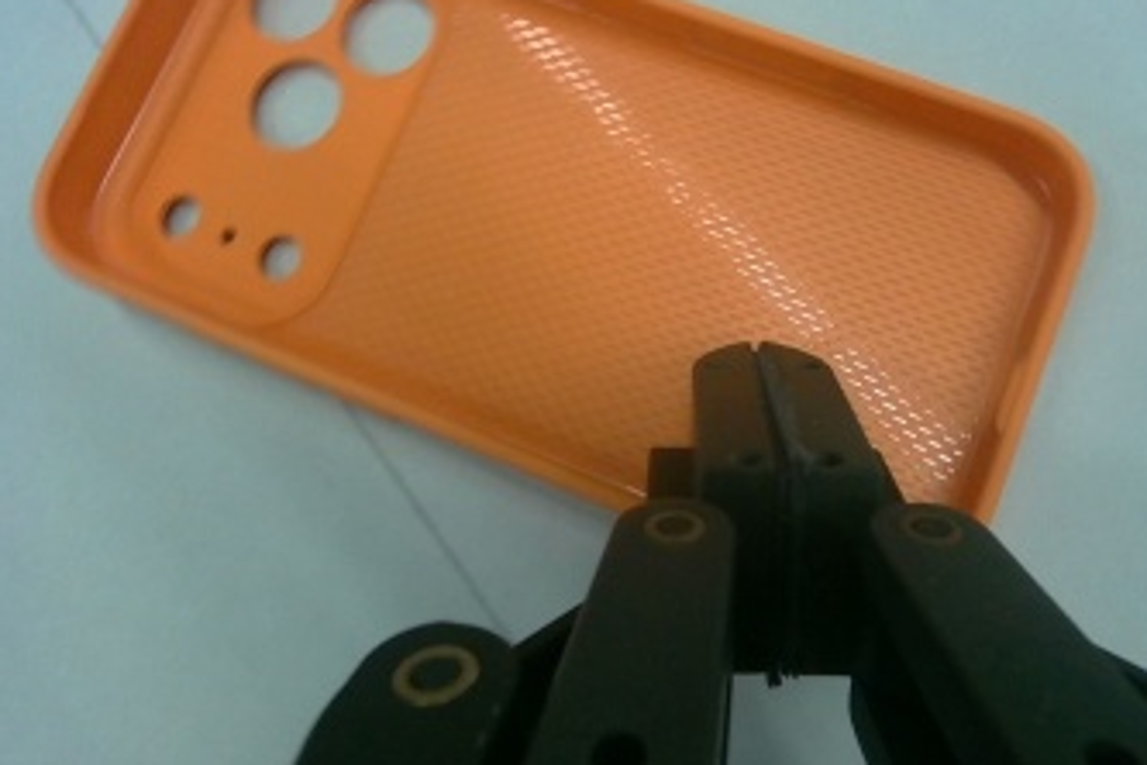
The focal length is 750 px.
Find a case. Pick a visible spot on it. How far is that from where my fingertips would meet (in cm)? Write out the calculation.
Where the fingertips would meet: pixel (746, 415), depth ≈ 11.2 cm
Case: pixel (649, 180), depth ≈ 12.1 cm
Ahead = object depth − fingertip depth = 12.1 − 11.2 = 0.9 cm
Right of the fingertips ≈ -1.5 cm
Down from the fingertips ≈ -3.7 cm
Distance = √(ahead² + right² + down²) = √(0.9² + (-1.5)² + (-3.7)²) = 4.1 cm
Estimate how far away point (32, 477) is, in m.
0.125
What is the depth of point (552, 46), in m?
0.127
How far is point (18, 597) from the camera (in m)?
0.122
